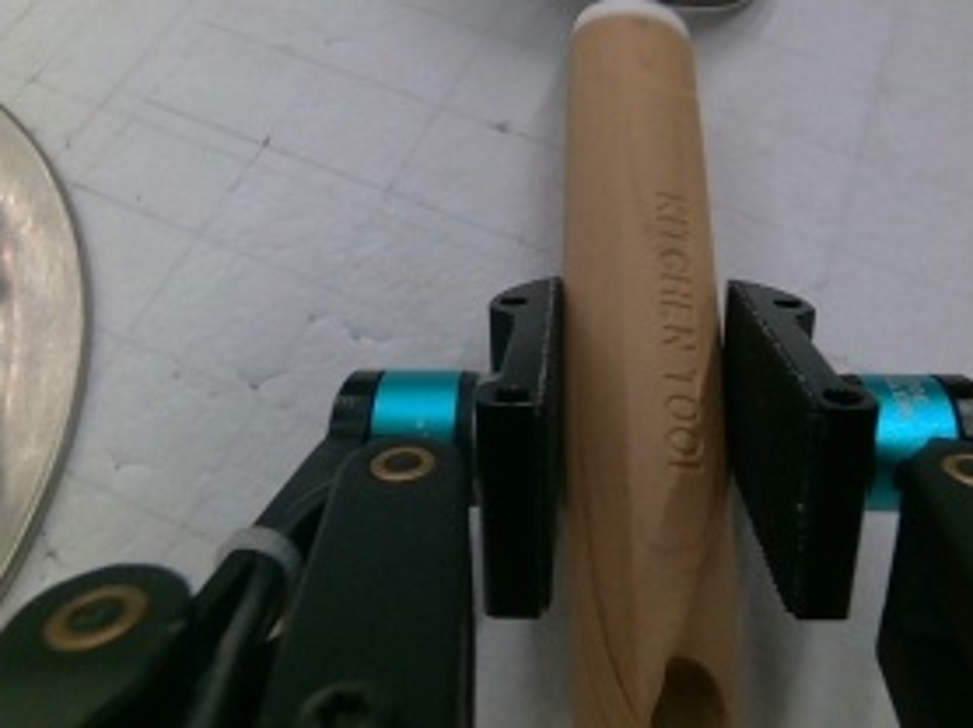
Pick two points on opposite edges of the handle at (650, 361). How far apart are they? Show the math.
Physical size: about 1.7 cm
Endpoints: (569, 363), (719, 361)
Size in the image = sqrt((719 - 569)^2 + (363 - 361)^2) = 150 px
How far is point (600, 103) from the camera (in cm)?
10.2
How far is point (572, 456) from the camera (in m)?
0.083
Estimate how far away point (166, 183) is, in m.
0.125
